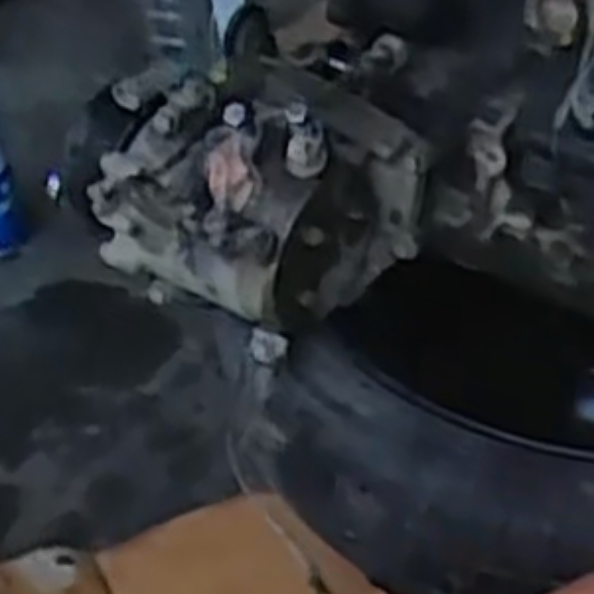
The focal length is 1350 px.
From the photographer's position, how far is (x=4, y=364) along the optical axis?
1.198 meters

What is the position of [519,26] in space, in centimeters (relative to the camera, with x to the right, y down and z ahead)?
(15.3, -18.5, 93.2)

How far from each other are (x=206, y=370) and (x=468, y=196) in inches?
11.72

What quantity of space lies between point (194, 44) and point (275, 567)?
27.14 inches

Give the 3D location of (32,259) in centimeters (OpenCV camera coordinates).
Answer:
(-24.7, -3.4, 130.3)

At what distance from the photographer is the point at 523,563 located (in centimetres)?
80.0

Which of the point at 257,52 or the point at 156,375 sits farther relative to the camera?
the point at 156,375

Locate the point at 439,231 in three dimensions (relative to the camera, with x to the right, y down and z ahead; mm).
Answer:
(103, -47, 976)

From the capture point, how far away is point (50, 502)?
104.4cm

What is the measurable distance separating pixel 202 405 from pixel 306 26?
29.15 inches

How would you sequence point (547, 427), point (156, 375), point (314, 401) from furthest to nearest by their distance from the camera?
point (156, 375)
point (547, 427)
point (314, 401)

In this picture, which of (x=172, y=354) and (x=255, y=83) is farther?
(x=172, y=354)

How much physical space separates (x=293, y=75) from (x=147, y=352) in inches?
13.27

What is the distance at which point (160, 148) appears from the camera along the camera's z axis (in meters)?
0.883

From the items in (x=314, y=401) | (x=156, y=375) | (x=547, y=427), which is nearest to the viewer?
(x=314, y=401)

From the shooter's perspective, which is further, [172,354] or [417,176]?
[172,354]

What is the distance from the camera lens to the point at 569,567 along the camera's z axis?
2.584 feet

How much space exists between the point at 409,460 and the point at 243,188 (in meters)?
0.197

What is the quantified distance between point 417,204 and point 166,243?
187 mm

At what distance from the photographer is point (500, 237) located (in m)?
0.954

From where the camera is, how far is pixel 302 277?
2.887ft

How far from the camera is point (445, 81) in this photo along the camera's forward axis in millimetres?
977

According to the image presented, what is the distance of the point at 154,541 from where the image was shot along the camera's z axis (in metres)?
0.975
